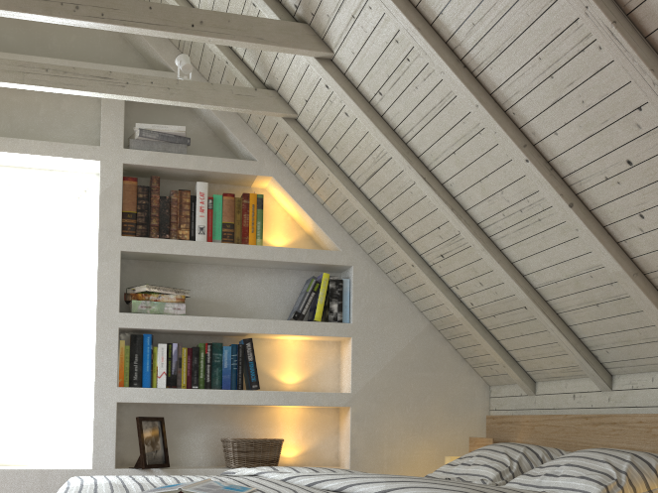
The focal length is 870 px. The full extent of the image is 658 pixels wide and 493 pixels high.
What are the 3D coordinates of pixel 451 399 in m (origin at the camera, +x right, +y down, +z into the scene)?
(0.58, 0.72, 4.07)

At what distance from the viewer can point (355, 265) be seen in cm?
408

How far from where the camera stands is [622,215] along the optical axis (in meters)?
2.40

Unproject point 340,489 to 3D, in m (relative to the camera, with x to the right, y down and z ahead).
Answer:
(0.03, 0.72, 2.54)

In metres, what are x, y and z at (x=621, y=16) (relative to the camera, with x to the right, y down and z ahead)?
(0.62, -0.48, 1.92)

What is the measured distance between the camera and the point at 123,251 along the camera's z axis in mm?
3856

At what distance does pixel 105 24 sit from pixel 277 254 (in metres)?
1.43

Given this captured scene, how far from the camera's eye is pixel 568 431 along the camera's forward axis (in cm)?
315

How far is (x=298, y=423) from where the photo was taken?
408 cm

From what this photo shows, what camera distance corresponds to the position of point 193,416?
397cm

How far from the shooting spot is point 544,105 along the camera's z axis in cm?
234

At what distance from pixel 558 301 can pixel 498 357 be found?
2.34 feet

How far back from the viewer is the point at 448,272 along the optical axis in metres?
3.55

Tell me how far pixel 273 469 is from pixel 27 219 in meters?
1.81

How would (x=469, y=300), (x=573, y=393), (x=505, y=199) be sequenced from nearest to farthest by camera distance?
1. (x=505, y=199)
2. (x=573, y=393)
3. (x=469, y=300)

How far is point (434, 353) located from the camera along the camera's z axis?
4091 millimetres

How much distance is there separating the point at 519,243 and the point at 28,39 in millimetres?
2472

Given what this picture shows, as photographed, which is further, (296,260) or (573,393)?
(296,260)

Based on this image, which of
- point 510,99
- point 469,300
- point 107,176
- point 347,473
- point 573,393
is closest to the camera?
point 510,99

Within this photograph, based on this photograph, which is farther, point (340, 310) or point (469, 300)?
point (340, 310)

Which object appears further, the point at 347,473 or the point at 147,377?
the point at 147,377

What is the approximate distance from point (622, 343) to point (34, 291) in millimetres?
2628

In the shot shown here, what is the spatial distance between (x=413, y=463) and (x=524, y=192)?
173cm
